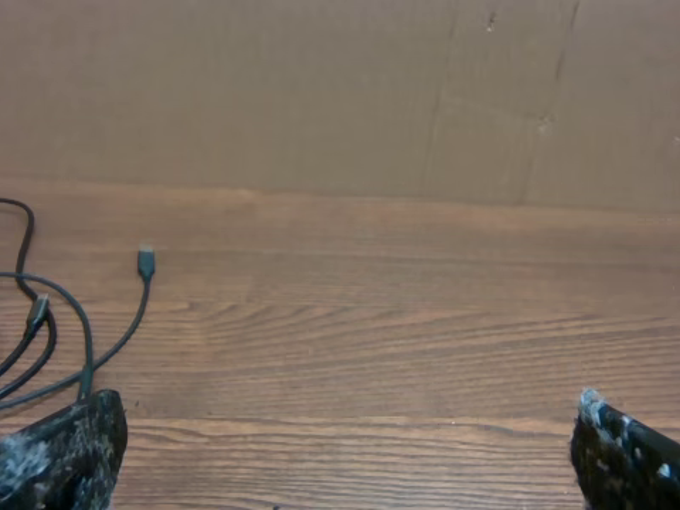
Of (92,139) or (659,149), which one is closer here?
(92,139)

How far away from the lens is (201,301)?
0.394m

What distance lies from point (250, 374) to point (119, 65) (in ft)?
1.320

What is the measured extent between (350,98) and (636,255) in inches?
15.20

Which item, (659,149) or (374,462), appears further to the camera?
(659,149)

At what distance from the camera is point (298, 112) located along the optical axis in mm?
559

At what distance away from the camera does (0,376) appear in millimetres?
310

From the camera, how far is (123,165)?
580mm

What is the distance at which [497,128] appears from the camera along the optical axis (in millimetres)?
580

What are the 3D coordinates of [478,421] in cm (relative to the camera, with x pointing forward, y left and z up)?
(30.4, -9.3, -11.2)

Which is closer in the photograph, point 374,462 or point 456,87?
point 374,462

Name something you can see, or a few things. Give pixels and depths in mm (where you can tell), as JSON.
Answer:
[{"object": "cables", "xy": [36, 333]}, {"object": "small plug", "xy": [145, 262], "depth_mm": 420}, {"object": "plain brown cardboard wall", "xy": [468, 99], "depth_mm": 561}]

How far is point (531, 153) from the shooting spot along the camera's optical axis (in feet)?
1.967

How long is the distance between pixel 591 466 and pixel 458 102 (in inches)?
21.16

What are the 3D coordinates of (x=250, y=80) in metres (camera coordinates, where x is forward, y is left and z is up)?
(0.538, 0.104, 0.203)

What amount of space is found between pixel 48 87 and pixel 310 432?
0.498 meters

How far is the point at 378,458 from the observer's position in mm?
275

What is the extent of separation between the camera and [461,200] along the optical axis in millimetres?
622
